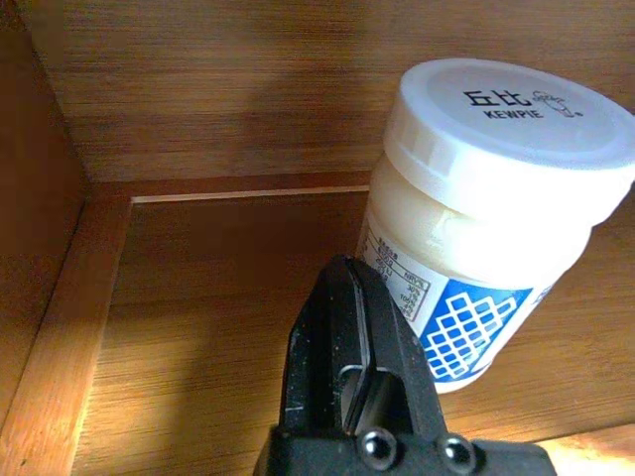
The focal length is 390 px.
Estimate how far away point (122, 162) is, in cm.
21.6
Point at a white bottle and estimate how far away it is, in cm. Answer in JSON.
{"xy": [508, 159], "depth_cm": 7.1}
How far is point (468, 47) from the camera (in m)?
0.20
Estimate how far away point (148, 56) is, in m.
0.18
